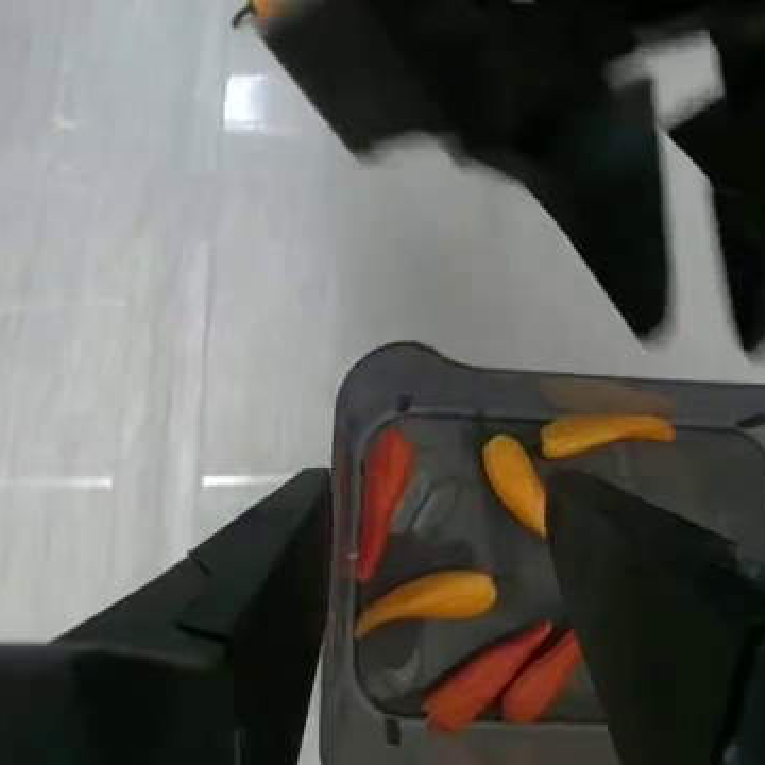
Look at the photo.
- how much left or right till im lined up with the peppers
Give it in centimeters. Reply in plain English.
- That's 3.0 centimeters right.
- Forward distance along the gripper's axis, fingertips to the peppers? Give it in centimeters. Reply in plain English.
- 12.2 centimeters.
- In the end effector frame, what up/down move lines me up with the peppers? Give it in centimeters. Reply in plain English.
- Shift 10.7 centimeters down to line up.
